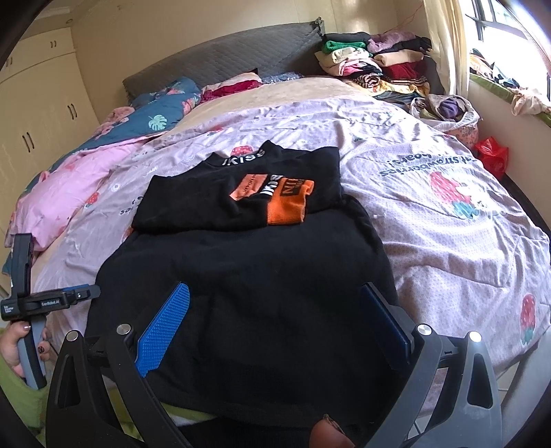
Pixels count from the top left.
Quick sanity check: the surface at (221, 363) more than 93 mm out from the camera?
Yes
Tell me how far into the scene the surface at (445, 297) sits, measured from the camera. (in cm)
15.9
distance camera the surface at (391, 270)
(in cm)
19.4
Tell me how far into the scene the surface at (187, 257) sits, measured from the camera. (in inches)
10.0
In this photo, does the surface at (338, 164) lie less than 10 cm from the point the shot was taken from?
No
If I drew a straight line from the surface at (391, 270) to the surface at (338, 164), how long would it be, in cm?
21.1
